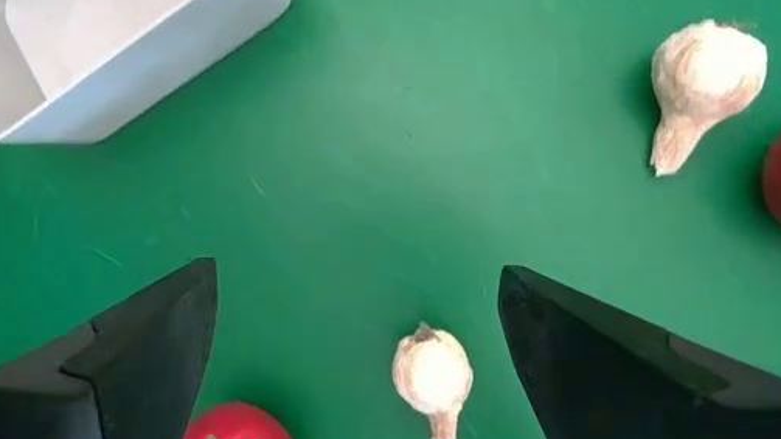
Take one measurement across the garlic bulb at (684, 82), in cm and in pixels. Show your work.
Real span ≈ 4.2 cm
Endpoints: (657, 52), (720, 120)
Span in the image = √((720 − 657)² + (120 − 52)²) = 93 px
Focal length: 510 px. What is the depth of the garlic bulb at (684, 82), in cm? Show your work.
Depth = focal length × real span ÷ span in the image = 510 × 4.2 ÷ 93 = 23.0 cm
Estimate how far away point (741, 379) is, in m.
0.062
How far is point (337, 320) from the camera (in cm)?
29.3
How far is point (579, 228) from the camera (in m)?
0.268
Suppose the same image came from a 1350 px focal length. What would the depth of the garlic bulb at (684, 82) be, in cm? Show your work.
Depth = focal length × real span ÷ span in the image = 1350 × 4.2 ÷ 93 = 61.0 cm
